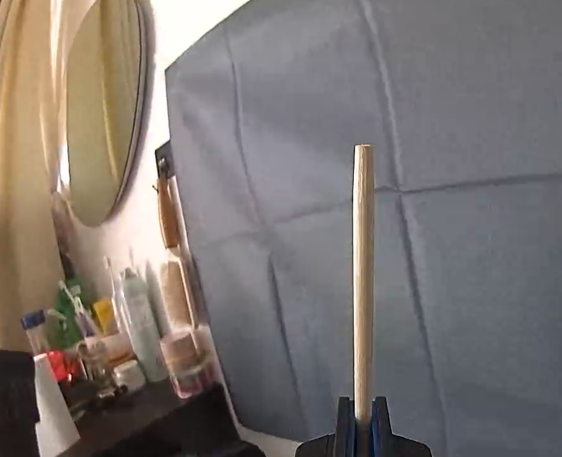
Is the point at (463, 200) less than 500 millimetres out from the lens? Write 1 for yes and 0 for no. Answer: 1
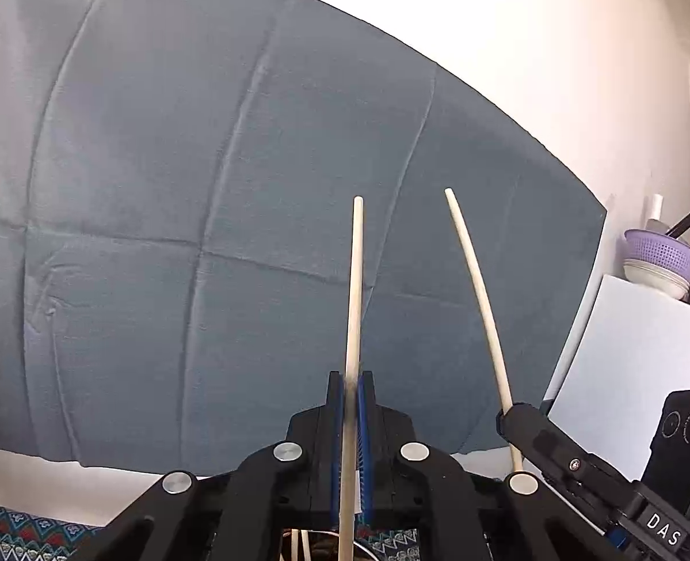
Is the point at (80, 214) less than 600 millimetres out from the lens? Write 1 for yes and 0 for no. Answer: 1
